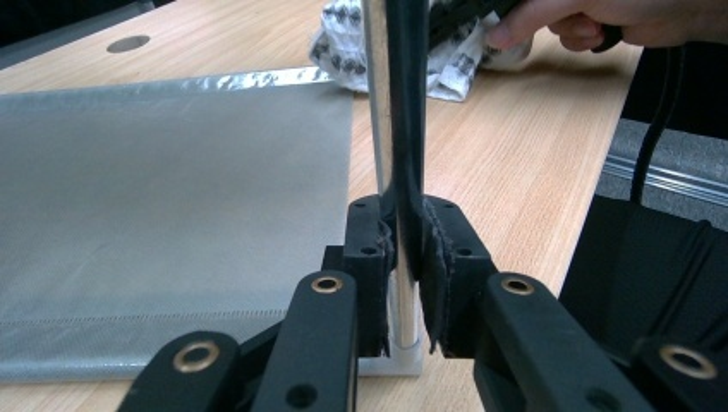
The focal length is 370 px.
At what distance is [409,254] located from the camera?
0.299 feet

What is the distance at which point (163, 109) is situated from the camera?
0.325 meters

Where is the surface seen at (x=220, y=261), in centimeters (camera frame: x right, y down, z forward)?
(-7.7, 3.0, 20.0)

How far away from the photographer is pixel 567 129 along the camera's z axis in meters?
0.251

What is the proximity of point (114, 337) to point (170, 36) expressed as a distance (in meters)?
0.404

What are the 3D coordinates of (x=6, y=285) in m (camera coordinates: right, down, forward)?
(-0.196, 0.043, 0.202)

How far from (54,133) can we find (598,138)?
16.63 inches

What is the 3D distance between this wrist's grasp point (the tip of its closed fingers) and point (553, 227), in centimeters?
12.2

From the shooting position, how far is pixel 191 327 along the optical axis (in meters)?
0.175

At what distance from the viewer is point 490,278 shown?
0.240ft

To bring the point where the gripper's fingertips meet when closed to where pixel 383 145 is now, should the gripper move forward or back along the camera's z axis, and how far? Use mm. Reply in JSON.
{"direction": "back", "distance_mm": 34}

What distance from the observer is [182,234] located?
217mm

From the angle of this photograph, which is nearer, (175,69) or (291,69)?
(291,69)

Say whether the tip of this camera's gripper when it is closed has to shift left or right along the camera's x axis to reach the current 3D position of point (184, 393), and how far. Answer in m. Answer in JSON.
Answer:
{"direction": "left", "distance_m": 0.034}

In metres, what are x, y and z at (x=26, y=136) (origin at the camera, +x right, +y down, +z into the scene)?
(-0.288, -0.060, 0.315)

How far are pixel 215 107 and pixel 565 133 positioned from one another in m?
0.273

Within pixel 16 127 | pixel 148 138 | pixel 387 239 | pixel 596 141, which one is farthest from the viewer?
pixel 16 127

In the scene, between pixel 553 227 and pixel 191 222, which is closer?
pixel 553 227

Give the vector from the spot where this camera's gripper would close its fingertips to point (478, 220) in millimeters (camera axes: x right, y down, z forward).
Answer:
(52, 6, 92)

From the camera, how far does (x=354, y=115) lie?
11.31 inches

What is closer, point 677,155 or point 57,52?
point 57,52

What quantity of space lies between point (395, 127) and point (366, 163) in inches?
6.77

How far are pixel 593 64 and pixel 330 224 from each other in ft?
0.866

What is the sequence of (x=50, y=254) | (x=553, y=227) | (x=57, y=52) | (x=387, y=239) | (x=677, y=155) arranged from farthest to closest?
1. (x=677, y=155)
2. (x=57, y=52)
3. (x=50, y=254)
4. (x=553, y=227)
5. (x=387, y=239)

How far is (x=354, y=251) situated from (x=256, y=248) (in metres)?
0.139

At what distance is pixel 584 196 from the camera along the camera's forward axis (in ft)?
0.681

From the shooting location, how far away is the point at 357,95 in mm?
309
